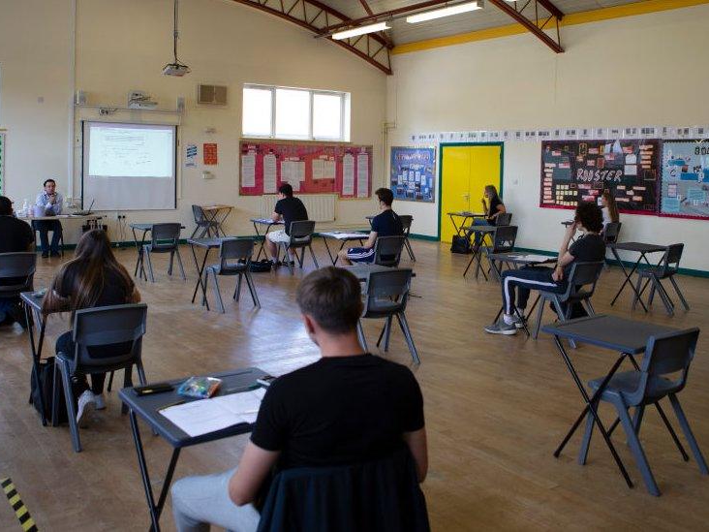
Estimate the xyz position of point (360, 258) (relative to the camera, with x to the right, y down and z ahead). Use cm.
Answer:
(7, -8, 820)

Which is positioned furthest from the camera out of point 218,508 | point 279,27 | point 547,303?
point 279,27

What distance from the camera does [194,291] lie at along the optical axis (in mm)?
8641

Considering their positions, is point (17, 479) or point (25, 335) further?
point (25, 335)

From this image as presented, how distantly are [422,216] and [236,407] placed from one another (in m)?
13.1

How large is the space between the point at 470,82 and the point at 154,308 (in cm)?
841

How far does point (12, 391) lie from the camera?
4.84m

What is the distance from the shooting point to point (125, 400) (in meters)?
2.57

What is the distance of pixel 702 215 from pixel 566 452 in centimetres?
790

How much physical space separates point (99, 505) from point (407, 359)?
306 cm

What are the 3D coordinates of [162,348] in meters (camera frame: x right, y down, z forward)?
(-1.52, 0.65, 6.06)

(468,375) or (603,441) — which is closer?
(603,441)

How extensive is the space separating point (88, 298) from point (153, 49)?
979cm

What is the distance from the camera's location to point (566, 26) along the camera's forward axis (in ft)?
40.1

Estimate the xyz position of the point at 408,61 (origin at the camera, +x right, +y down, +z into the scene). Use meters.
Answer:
(1.08, -4.10, 15.42)

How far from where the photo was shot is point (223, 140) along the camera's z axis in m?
13.9

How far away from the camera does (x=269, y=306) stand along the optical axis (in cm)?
793

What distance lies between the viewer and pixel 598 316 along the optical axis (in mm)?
4145

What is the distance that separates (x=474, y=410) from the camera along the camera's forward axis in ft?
15.4

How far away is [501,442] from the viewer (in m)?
4.15

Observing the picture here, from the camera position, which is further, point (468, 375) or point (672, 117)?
point (672, 117)

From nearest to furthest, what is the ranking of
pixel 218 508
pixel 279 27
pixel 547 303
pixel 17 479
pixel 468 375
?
pixel 218 508, pixel 17 479, pixel 468 375, pixel 547 303, pixel 279 27

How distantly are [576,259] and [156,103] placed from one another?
8.89m
